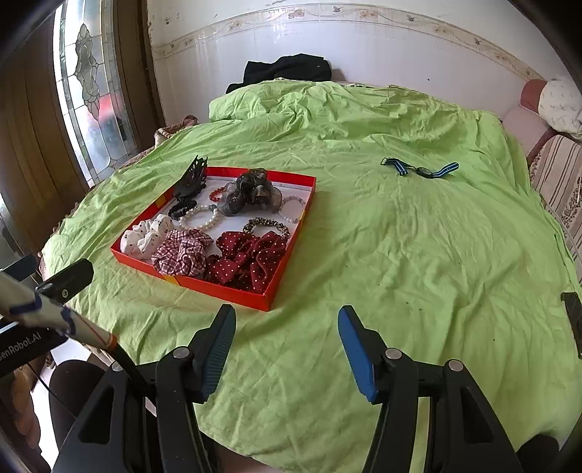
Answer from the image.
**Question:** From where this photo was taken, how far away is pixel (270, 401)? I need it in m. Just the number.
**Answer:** 0.165

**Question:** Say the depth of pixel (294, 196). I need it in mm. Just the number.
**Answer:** 377

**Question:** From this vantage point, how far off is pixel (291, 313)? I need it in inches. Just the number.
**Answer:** 8.8

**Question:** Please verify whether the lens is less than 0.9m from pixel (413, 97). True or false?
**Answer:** True.

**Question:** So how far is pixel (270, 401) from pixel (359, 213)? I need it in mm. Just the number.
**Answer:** 295

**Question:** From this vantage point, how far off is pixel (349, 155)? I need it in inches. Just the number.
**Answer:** 19.8

